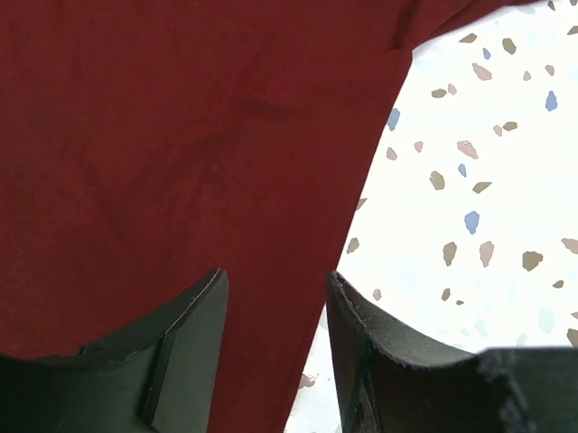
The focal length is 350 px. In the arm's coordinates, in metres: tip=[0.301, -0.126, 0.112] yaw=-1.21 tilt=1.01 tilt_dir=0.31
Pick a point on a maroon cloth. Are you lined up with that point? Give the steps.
Maroon cloth: at (183, 139)
Where the gripper would land if it went straight down: (270, 278)
Offset right in the image ≈ -0.065 m
Offset up in the image ≈ 0.102 m
Image right, in the arm's axes = (cos(yaw), sin(yaw)) = (cos(-1.21), sin(-1.21)) = (0.353, -0.936)
Image up, in the arm's axes = (-sin(yaw), cos(yaw)) = (0.936, 0.353)
Move = offset right · image right + offset up · image up = -0.065 · (0.353, -0.936) + 0.102 · (0.936, 0.353) = (0.073, 0.097) m
New position = tip + move = (0.301, -0.126) + (0.073, 0.097) = (0.374, -0.029) m
Length of the move = √(0.073² + 0.097²) = 0.121 m
Lined up (within 0.02 m)? 0.121 ≥ 0.02, so no
